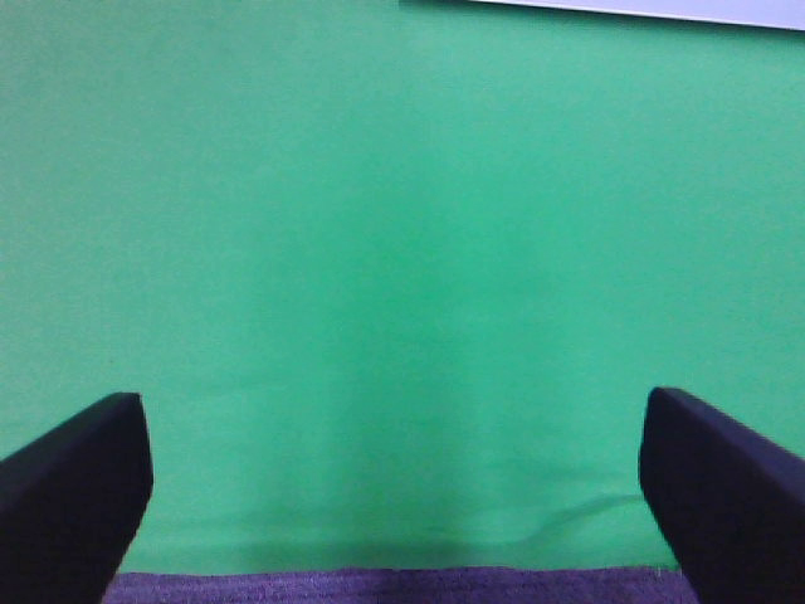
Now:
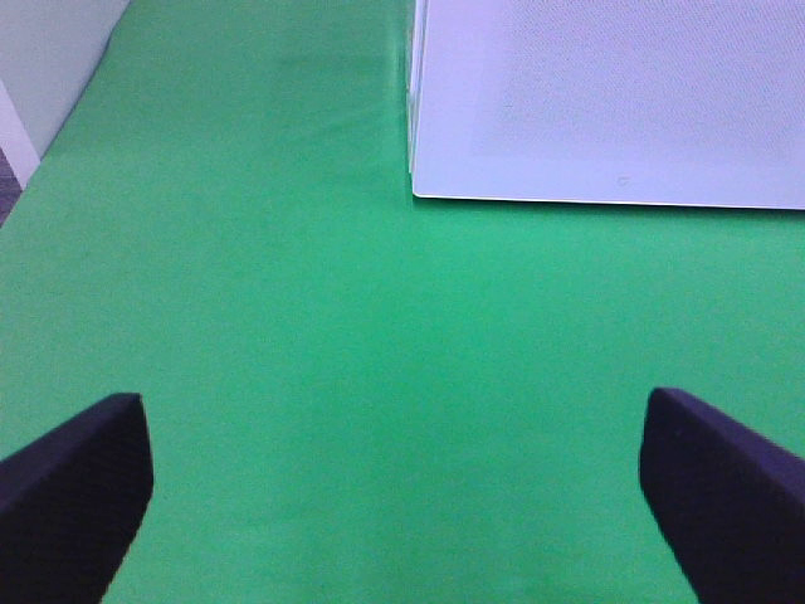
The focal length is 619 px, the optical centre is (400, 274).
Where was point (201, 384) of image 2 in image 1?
[146, 229]
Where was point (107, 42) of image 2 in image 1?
out of view
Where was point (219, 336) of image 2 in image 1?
[163, 170]
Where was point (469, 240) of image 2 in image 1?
[464, 56]
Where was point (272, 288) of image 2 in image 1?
[224, 110]
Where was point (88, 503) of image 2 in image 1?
on the gripper
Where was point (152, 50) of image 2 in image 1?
out of view
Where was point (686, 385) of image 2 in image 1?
[688, 246]
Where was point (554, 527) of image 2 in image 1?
[530, 395]
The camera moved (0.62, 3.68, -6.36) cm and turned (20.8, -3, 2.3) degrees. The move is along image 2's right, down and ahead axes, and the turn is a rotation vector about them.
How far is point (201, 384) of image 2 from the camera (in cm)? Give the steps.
In image 1: (146, 229)
Lens distortion: small
Without the rotation = (146, 229) rotated by (-20.8, 3, -2.3) degrees = (176, 468)
Parallax in y = 468 - 384 = 84 px
Pixels from centre = 468 - 274 = 194 px
Depth = (focal length * move down - pixels from centre * move ahead) / parallax = (619 * 3.68 - 194 * (-6.36)) / 84 = (2277.92 - (-1233.84)) / 84 = 3511.76 / 84 = 41.8 cm
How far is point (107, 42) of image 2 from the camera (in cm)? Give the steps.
In image 1: out of view, so can't triangulate
Depth by eye ≈ 67.3 cm
